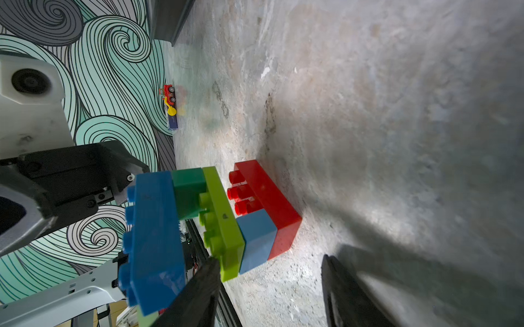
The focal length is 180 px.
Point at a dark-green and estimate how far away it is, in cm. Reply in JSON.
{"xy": [188, 195], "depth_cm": 12.0}
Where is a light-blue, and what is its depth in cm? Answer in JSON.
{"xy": [256, 240], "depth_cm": 9.5}
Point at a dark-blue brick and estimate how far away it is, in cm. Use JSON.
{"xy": [154, 240], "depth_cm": 8.7}
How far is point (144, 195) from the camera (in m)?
0.105
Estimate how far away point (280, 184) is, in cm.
11.7
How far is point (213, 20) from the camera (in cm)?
17.6
